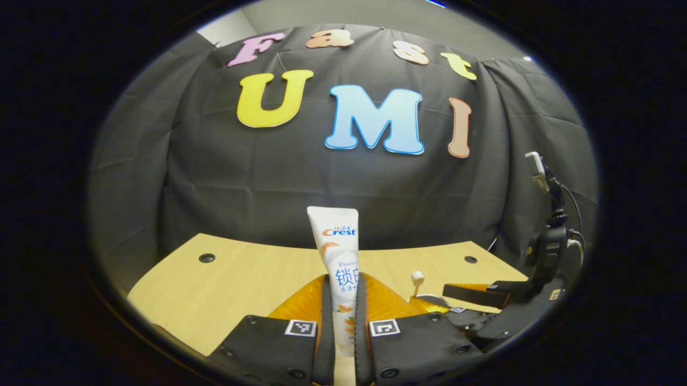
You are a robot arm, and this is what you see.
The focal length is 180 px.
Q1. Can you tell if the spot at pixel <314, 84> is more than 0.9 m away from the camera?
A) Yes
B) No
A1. B)

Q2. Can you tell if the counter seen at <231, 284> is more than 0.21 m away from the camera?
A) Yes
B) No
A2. A)

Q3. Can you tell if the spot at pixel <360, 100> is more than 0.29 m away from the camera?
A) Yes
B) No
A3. A)

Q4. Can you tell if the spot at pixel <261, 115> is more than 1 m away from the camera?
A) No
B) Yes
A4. A)

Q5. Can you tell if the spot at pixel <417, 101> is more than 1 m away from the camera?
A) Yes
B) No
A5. B)

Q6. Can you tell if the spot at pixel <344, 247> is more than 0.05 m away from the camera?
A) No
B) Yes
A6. B)

